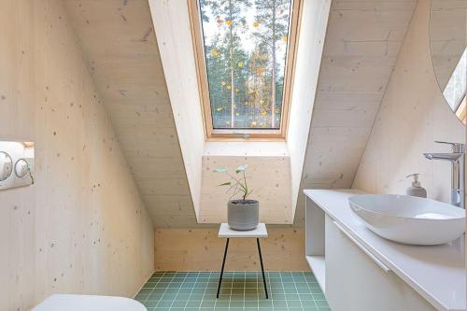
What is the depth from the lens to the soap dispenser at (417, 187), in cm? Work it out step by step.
Opposite edges: (416, 173), (416, 196)
Physical span across the view ≈ 10.0 cm
Span in pixels = 196 - 173 = 23 px
Focal length ≈ 320 px
Depth = focal length · physical span / span in pixels = 320 · 10.0 / 23 = 139.1 cm
